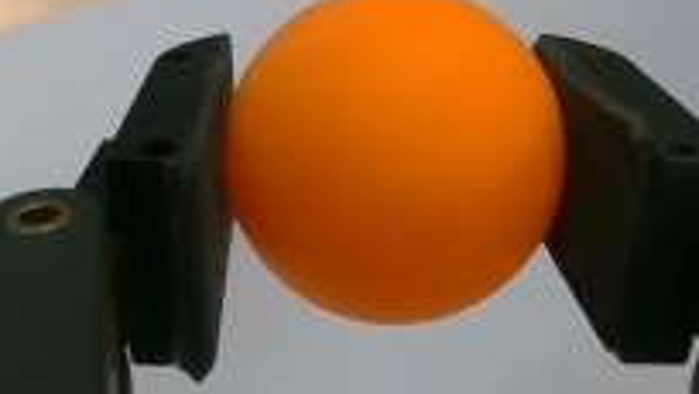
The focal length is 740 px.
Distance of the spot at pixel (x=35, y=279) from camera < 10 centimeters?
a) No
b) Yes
b)
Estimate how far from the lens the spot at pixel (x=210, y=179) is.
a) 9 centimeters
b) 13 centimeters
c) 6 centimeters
a)
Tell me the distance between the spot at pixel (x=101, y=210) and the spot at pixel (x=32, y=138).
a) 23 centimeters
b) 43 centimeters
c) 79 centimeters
a)
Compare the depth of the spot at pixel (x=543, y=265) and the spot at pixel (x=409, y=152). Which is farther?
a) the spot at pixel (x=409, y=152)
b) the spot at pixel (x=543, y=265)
b)
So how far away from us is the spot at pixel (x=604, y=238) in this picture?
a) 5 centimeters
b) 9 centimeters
b)
